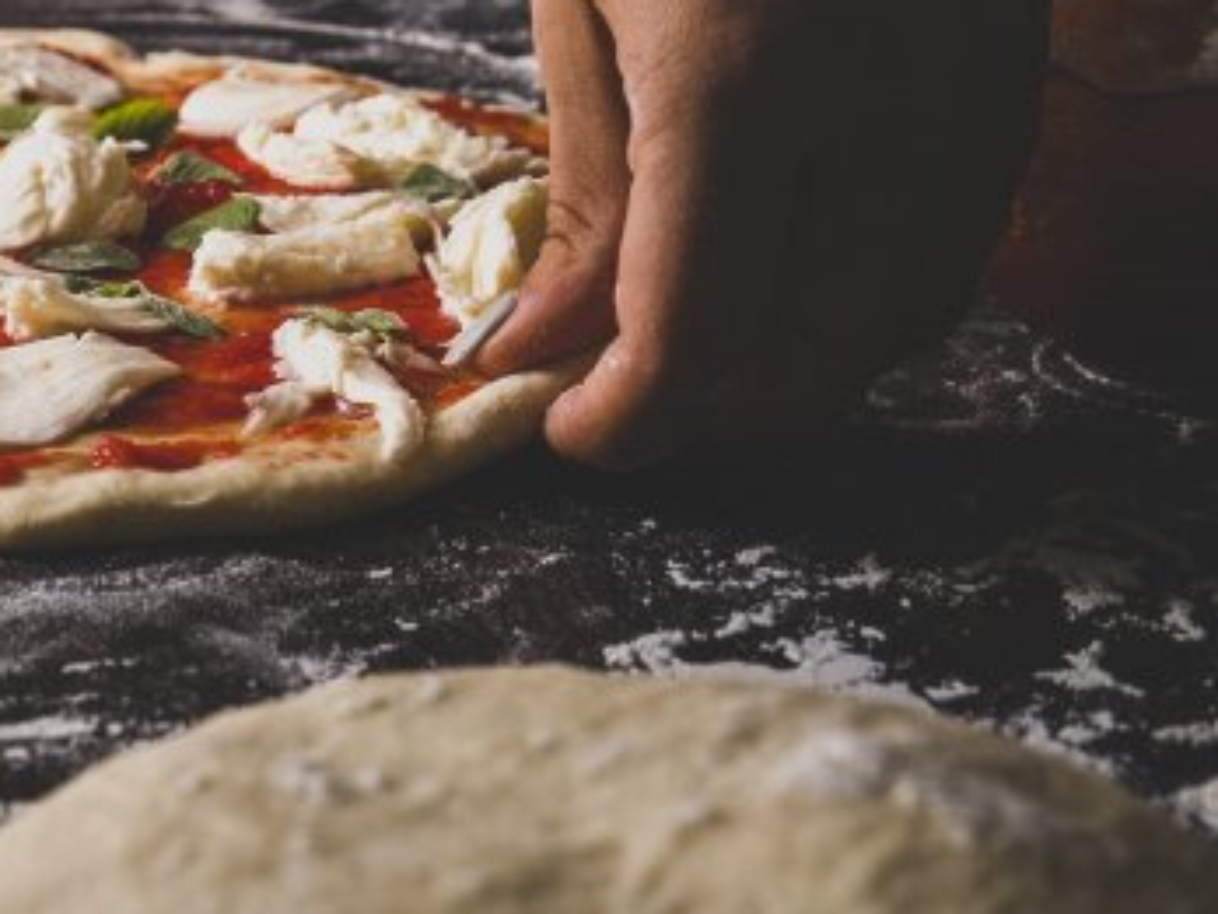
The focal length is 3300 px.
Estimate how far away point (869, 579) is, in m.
0.58
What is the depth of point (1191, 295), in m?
0.61
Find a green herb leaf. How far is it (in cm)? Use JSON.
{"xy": [148, 302], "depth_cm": 66.9}
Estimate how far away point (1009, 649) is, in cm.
56.0
